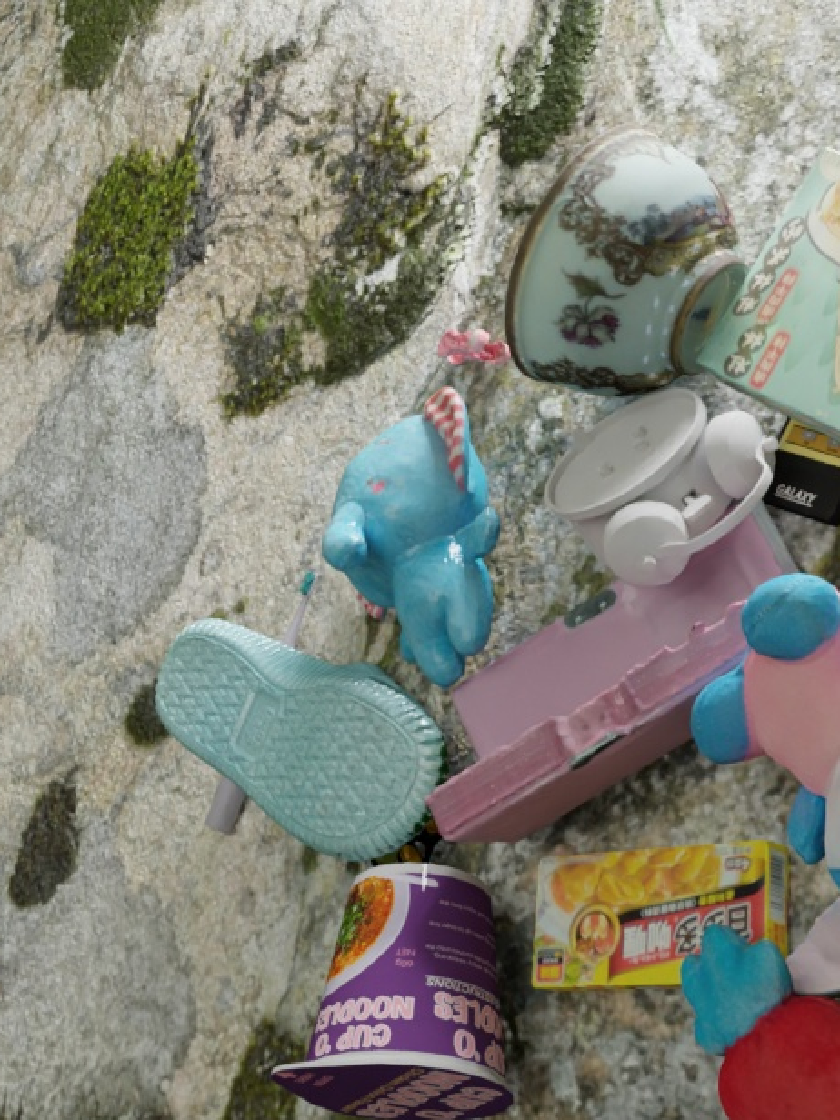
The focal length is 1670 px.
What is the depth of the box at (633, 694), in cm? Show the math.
Edge pixels: (763, 506), (445, 837)
True size: about 25.7 cm
Size in pixels = sqrt((763 - 445)^2 + (837 - 506)^2) = 459 px
Depth = focal length * true size / size in pixels = 1670 * 25.7 / 459 = 93.5 cm
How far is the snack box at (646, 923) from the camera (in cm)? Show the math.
Edge pixels: (533, 926), (786, 907)
True size: about 13.9 cm
Size in pixels = sqrt((786 - 533)^2 + (926 - 907)^2) = 254 px
Depth = focal length * true size / size in pixels = 1670 * 13.9 / 254 = 91.4 cm
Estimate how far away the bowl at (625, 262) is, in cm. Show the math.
Edge pixels: (626, 128), (626, 396)
True size: about 15.6 cm
Size in pixels = 396 - 128 = 268 px
Depth = focal length * true size / size in pixels = 1670 * 15.6 / 268 = 97.2 cm
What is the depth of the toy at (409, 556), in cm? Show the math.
Edge pixels: (444, 386), (444, 688)
True size: about 18.8 cm
Size in pixels = 688 - 386 = 302 px
Depth = focal length * true size / size in pixels = 1670 * 18.8 / 302 = 104.0 cm
